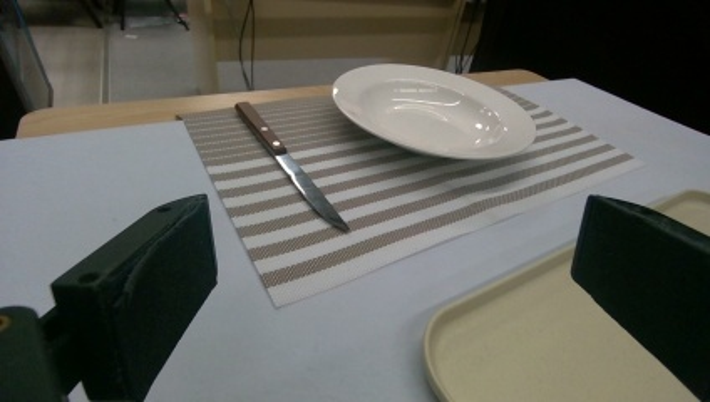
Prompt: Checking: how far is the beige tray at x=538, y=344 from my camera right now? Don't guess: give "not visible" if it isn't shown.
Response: Roughly 20.9 centimetres.

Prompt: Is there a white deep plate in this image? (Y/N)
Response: Y

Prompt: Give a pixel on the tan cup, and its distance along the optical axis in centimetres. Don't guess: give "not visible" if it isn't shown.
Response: not visible

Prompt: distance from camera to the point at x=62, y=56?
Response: Maybe 209.5 centimetres.

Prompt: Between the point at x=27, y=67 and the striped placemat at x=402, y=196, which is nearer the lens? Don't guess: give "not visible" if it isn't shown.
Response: The striped placemat at x=402, y=196, I think.

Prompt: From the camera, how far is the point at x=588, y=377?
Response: Approximately 19.8 centimetres.

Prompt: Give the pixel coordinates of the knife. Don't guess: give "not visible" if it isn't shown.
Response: x=288, y=164

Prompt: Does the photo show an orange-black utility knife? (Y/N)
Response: N

